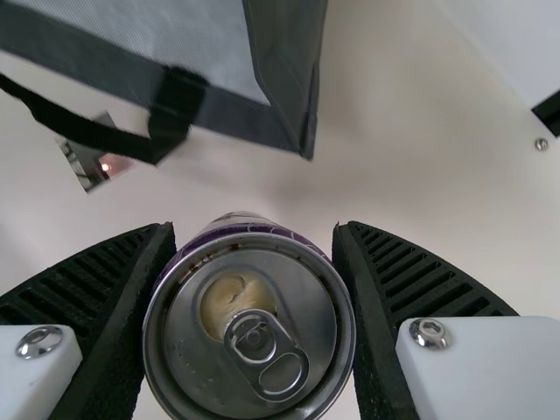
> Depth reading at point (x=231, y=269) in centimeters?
approximately 8.9 cm
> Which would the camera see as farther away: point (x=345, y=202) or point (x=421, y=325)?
point (x=345, y=202)
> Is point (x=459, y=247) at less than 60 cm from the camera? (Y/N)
Y
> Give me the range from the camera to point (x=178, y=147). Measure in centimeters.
approximately 35.3 cm
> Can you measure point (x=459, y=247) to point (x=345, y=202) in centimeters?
approximately 12.0 cm
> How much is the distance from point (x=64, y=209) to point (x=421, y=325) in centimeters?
approximately 36.9 cm
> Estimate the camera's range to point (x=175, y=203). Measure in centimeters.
approximately 34.3 cm
